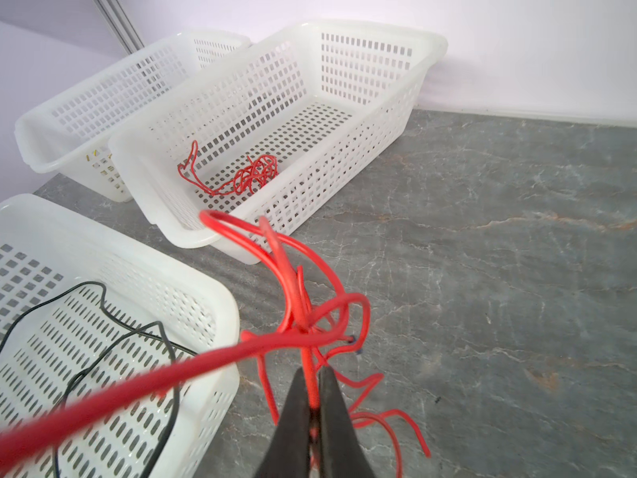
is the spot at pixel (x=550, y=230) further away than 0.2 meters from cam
yes
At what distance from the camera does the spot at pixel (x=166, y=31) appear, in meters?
Approximately 0.570 meters.
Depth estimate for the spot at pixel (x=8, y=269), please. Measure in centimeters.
Approximately 28.9 centimeters.
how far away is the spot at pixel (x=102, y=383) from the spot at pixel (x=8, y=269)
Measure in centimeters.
Somewhere around 17.2 centimeters.
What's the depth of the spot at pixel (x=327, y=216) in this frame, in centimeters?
32.3 centimeters from the camera.
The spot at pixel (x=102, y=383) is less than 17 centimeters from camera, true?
no
